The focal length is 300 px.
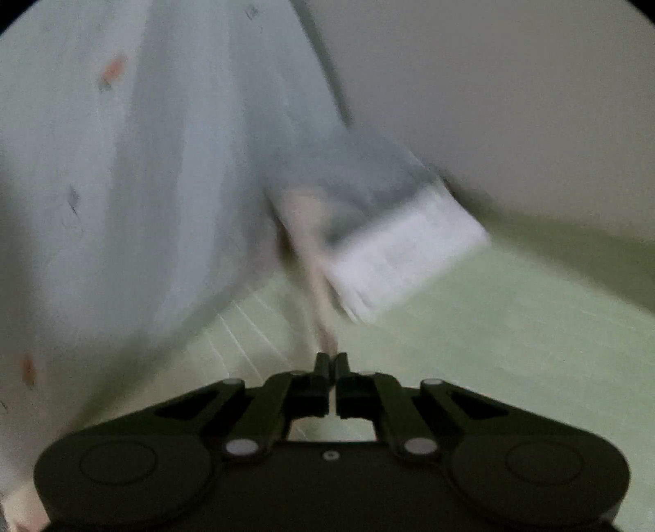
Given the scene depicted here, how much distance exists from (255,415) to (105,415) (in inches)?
19.78

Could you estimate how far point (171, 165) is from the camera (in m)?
0.389

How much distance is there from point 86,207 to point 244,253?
0.927 ft

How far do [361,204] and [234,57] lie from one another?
32.4cm

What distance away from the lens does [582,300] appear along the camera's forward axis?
0.734 ft

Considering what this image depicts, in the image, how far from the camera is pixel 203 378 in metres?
0.358

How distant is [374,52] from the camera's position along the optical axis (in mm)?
373

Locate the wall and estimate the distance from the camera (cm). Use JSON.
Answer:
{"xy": [491, 102], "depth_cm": 30.1}

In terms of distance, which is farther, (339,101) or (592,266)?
(339,101)

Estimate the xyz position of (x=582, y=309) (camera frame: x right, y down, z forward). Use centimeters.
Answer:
(23.2, 2.8, 21.7)

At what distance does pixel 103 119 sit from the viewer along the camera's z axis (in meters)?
0.272

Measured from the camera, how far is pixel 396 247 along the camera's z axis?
367 mm

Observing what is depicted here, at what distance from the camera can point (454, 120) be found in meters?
0.364

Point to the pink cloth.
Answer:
[317,294]

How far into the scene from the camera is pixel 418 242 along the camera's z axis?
0.379 metres

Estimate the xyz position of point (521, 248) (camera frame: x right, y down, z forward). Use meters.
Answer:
(0.226, -0.039, 0.319)

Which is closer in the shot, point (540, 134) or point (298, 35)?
point (540, 134)

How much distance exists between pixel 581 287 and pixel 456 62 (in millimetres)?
305

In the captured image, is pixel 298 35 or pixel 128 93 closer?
pixel 128 93
